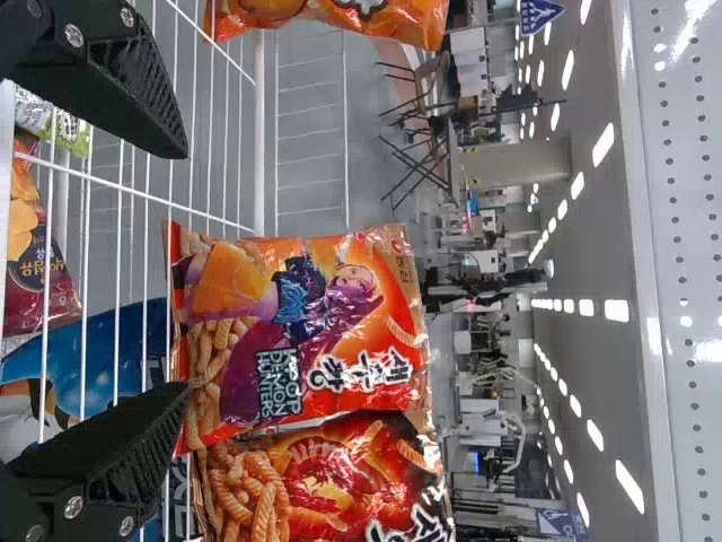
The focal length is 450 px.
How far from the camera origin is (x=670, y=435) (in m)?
0.345

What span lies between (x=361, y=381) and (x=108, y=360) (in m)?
0.222

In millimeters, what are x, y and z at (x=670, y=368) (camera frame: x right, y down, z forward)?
(240, 79, 347)

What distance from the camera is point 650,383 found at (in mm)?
350

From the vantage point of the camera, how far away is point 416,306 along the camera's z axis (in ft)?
1.308

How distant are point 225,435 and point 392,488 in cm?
14.0

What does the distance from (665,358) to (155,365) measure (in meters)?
0.427

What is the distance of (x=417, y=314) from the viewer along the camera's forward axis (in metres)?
0.397

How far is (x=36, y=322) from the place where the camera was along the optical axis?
0.460 m

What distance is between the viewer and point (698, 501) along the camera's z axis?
0.338m

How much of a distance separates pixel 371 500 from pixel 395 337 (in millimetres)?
130

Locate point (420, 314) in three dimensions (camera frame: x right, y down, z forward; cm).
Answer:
(4.9, 4.1, 39.9)

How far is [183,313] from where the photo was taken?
33.6 centimetres

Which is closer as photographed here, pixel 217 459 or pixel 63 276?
pixel 217 459

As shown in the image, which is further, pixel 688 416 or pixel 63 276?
pixel 63 276

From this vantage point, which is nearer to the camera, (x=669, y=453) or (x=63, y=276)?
(x=669, y=453)

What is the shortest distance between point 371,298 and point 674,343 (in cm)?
24.2

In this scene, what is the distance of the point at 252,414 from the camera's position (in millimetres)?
329

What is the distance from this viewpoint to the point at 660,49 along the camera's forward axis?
0.367 m

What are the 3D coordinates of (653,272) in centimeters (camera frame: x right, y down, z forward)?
(23.1, 0.3, 35.4)

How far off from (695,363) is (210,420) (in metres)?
0.372
